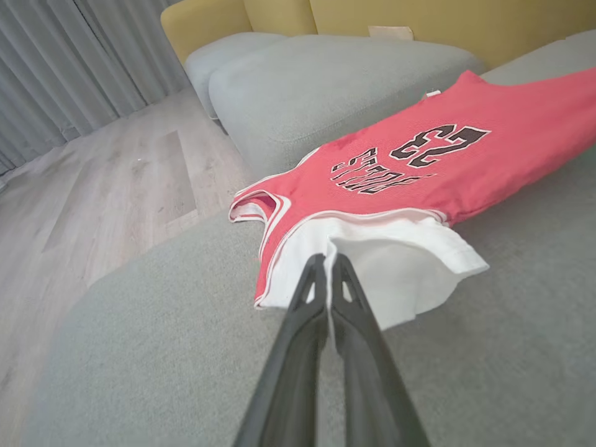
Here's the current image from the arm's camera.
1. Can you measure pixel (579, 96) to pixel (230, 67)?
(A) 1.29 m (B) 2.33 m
(A) 1.29 m
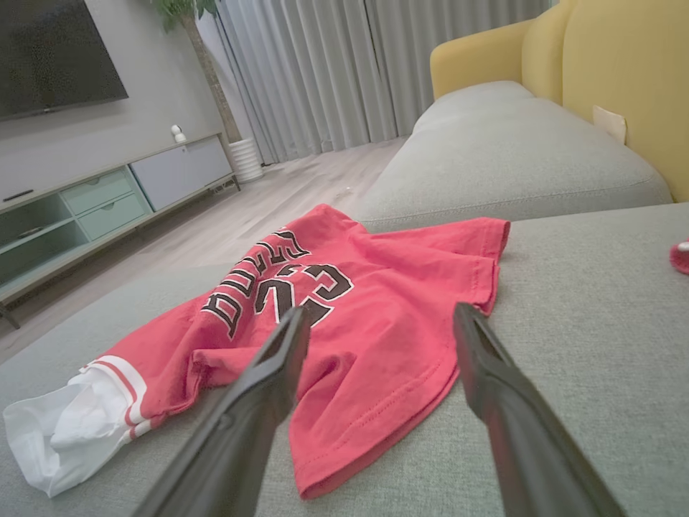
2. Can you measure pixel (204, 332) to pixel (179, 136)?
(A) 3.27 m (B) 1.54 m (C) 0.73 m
(A) 3.27 m
